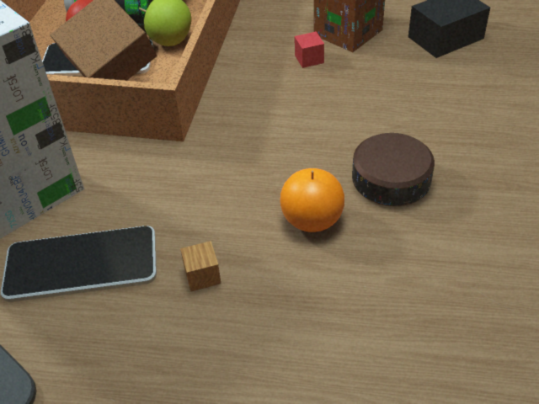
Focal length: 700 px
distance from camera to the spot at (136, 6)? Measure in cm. 94
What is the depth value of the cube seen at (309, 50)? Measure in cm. 89
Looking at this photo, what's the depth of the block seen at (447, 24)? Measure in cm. 88
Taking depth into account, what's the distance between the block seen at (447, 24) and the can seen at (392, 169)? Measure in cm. 27
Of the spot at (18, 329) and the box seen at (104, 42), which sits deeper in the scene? box seen at (104, 42)
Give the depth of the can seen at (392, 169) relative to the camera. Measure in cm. 72
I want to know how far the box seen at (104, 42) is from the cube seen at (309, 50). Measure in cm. 26
